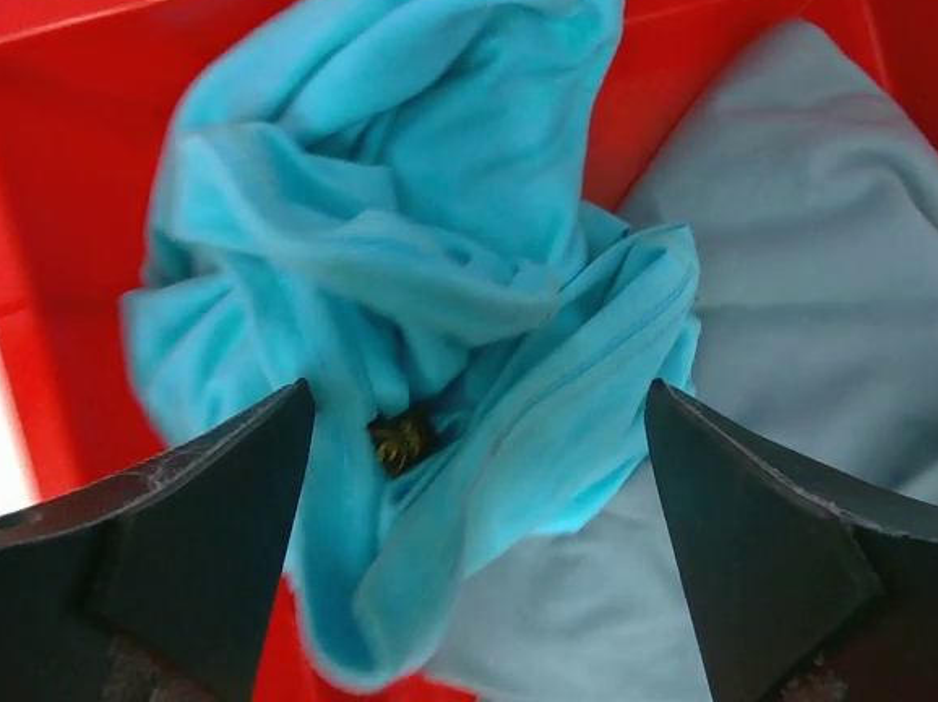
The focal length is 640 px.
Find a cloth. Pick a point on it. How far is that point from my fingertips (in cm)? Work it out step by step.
Where the fingertips would meet: at (476, 403), depth ≈ 14.9 cm
Cloth: at (374, 231), depth ≈ 13.9 cm
Forward = object depth − fingertip depth = 13.9 − 14.9 = -1.0 cm
Right of the fingertips ≈ -2.2 cm
Down from the fingertips ≈ -3.9 cm
Total distance = √(forward² + right² + down²) = √((-1.0)² + (-2.2)² + (-3.9)²) = 4.6 cm
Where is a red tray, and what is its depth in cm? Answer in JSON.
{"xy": [85, 57], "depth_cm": 15.6}
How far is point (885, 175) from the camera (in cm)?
18.2
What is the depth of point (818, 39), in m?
0.20
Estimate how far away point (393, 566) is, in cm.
14.4
